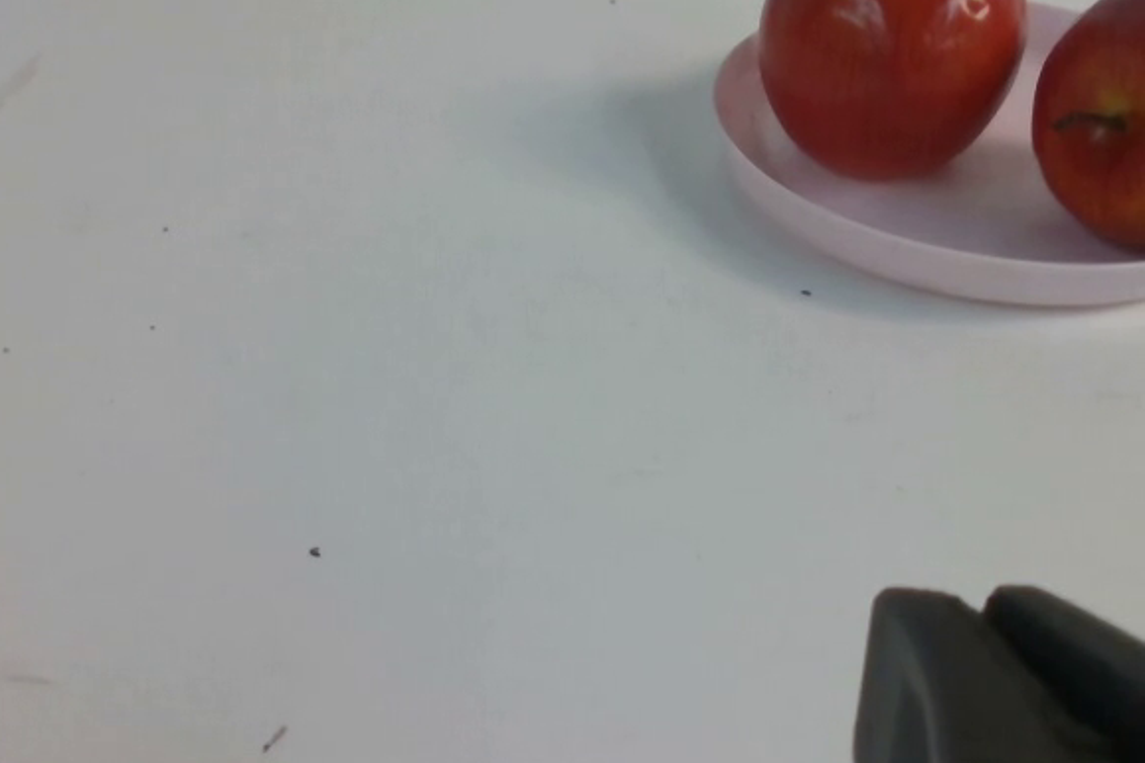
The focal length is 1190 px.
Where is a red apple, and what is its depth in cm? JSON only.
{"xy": [1090, 91], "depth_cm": 33.1}
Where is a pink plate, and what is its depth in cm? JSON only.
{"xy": [979, 232], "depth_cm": 37.1}
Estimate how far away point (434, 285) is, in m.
0.363
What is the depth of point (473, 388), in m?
0.327
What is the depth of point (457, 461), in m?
0.305
